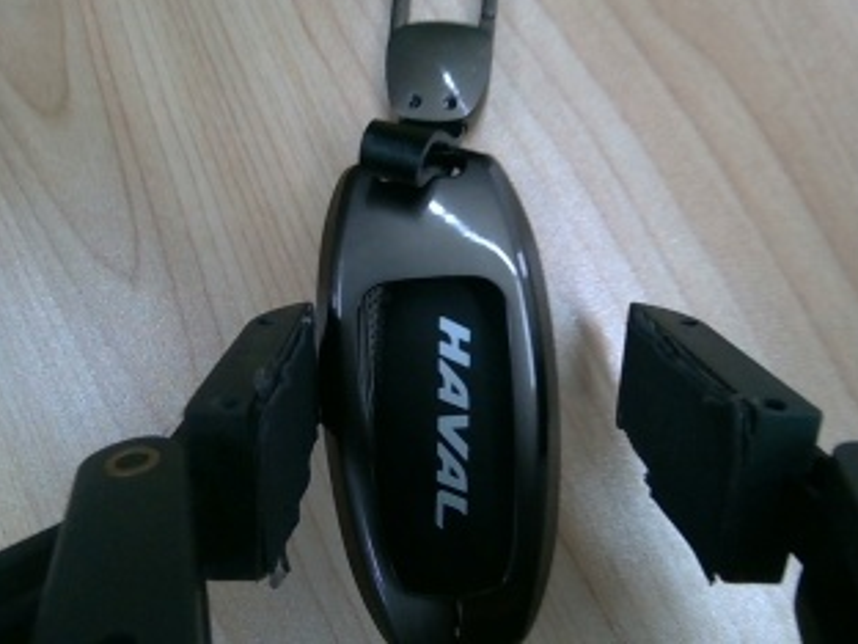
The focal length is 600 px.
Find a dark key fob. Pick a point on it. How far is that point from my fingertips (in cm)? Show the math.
Where the fingertips would meet: at (466, 359), depth ≈ 11.2 cm
Dark key fob: at (438, 405), depth ≈ 10.2 cm
Forward = object depth − fingertip depth = 10.2 − 11.2 = -1.0 cm
Right of the fingertips ≈ -0.6 cm
Down from the fingertips ≈ 0.7 cm
Total distance = √(forward² + right² + down²) = √((-1.0)² + (-0.6)² + 0.7²) = 1.4 cm
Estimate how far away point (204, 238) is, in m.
0.122
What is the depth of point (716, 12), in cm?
12.3
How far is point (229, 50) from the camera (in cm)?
12.6
